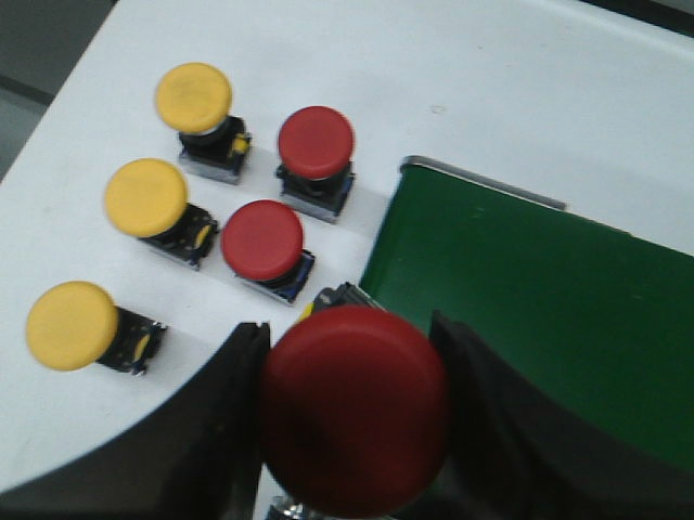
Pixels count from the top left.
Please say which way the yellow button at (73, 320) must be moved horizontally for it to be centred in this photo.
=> right
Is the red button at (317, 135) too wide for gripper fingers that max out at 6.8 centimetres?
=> no
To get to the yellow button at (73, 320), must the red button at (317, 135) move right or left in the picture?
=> left
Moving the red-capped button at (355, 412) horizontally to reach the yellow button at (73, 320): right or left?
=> left
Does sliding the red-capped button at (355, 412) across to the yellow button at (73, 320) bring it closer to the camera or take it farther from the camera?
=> farther
